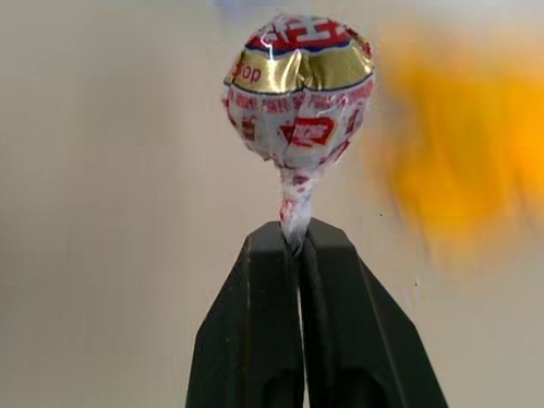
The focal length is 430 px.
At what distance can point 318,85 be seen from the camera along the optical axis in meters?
0.080

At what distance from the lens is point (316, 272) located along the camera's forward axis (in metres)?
0.074

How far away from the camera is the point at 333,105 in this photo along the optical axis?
0.266 feet

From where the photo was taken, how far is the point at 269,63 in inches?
3.19

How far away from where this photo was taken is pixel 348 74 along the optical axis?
81mm

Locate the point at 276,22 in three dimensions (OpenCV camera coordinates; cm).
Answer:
(0.1, -3.7, 8.7)

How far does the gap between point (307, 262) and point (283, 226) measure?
12mm

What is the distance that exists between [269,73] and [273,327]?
4.6 cm

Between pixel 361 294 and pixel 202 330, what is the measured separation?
26 millimetres

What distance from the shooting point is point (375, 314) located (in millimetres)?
66

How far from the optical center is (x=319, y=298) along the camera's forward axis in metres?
0.068

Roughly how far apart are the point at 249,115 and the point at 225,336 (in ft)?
0.138

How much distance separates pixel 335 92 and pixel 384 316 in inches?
1.62

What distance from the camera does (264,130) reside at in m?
0.084

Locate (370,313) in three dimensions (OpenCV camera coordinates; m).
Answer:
(0.015, 0.017, 0.066)

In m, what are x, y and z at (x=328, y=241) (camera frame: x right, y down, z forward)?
(0.011, 0.007, 0.083)

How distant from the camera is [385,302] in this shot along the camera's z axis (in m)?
0.069
